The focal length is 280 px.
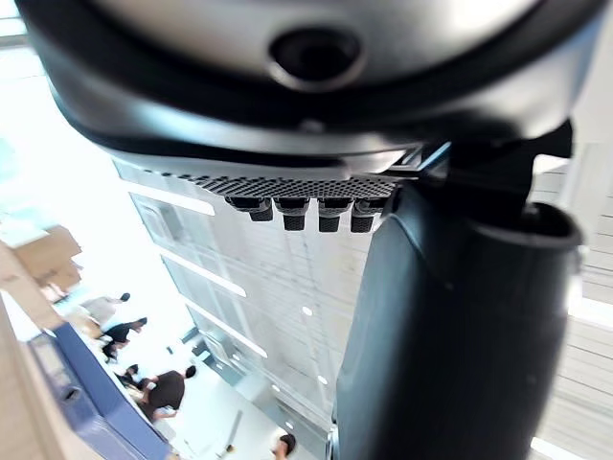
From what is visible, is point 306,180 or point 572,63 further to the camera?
point 306,180

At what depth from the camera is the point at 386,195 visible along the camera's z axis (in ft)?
0.295

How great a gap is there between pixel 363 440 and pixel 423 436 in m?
0.016

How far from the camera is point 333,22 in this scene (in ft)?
0.118

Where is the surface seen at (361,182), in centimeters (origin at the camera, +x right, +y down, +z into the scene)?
(1.1, -1.7, 7.6)

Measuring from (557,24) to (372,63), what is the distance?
0.080 feet

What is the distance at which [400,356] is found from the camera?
0.050 m

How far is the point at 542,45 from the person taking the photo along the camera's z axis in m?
0.039

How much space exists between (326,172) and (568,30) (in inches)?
1.59

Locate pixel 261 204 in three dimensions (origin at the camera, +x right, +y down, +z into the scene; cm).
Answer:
(-2.5, -1.7, 12.2)

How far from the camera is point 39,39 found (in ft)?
0.128

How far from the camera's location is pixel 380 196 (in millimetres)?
97

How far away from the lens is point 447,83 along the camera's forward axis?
42 millimetres

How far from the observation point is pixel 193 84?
4.3cm

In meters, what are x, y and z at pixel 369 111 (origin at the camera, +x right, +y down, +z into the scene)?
(0.008, -0.021, 0.044)

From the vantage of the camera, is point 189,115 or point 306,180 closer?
point 189,115

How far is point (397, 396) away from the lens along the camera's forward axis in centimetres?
5.1

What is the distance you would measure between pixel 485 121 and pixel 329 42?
0.088ft

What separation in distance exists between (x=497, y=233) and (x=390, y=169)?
0.031 metres

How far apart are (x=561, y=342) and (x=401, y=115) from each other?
4.4cm
